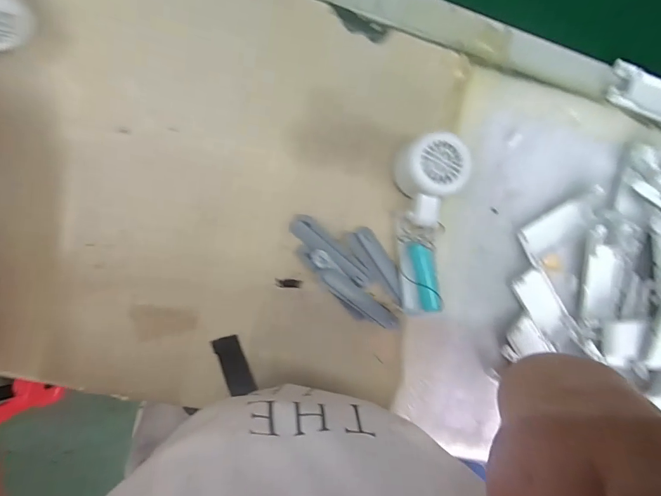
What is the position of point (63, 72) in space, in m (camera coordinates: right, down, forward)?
(-0.227, -0.149, 0.321)

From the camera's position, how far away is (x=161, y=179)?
1.134ft

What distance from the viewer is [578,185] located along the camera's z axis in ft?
1.306

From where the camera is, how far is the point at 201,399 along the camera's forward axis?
1.170 ft

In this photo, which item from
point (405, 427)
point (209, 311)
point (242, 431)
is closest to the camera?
point (242, 431)

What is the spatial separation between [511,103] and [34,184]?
1.486 ft

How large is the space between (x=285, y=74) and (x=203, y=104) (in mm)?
81

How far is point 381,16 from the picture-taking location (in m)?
0.365

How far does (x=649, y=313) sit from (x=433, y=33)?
36.3 centimetres

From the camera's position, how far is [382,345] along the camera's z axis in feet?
1.270

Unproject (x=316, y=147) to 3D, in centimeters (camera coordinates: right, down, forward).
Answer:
(-1.3, -9.8, 36.6)

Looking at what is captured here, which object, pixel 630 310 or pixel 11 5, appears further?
pixel 630 310

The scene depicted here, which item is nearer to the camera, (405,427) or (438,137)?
(405,427)

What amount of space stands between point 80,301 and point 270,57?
11.03 inches

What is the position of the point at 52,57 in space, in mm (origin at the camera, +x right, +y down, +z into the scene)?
(-234, -161, 319)

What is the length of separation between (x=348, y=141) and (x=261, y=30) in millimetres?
126

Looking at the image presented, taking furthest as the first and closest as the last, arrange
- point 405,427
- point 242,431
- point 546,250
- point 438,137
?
point 546,250 → point 438,137 → point 405,427 → point 242,431

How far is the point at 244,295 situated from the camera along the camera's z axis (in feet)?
1.195

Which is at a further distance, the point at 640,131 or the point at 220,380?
the point at 640,131

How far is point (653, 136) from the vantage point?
0.408 metres

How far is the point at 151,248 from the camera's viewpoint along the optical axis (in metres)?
0.349

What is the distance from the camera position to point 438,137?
0.326 m

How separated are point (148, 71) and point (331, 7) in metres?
0.177
